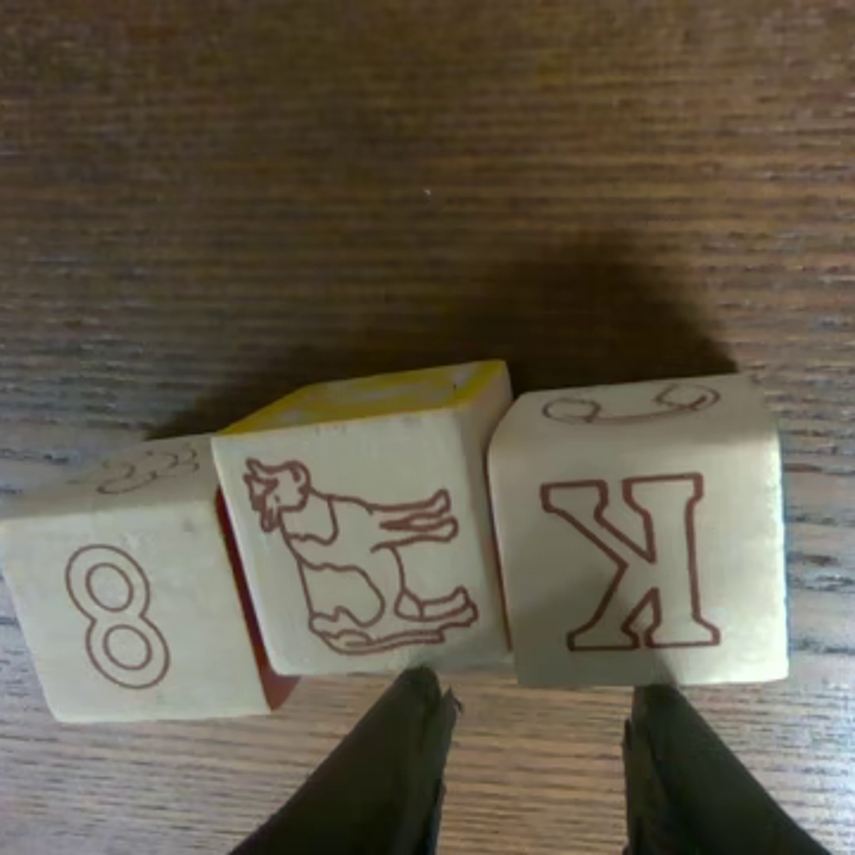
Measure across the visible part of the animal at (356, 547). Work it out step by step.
True size ~ 1.9 cm
Edge pixels: (297, 561), (457, 525)
Size in pixels = sqrt((457 - 297)**2 + (561 - 525)**2) = 164 px
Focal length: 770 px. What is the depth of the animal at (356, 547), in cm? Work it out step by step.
Depth = focal length * true size / size in pixels = 770 * 1.9 / 164 = 8.9 cm
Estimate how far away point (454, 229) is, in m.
0.10
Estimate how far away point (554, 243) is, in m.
0.10
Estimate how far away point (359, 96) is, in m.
0.10
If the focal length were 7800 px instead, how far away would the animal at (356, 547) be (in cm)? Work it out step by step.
Depth = focal length * true size / size in pixels = 7800 * 1.9 / 164 = 90.4 cm
